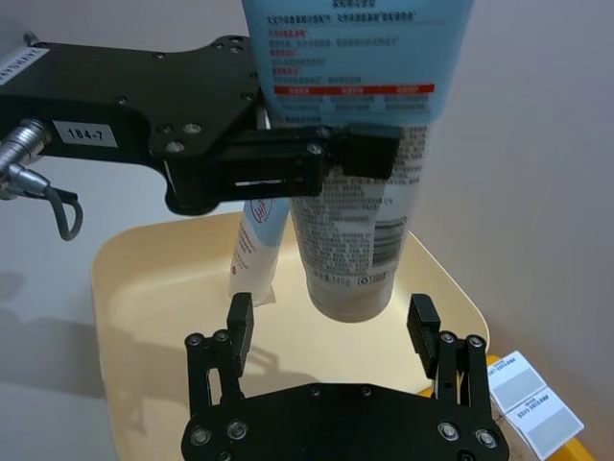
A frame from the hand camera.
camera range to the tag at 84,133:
132 millimeters
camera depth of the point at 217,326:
405 millimeters
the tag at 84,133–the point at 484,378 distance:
166 millimeters
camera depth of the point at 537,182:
324 millimeters
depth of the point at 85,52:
148 millimeters
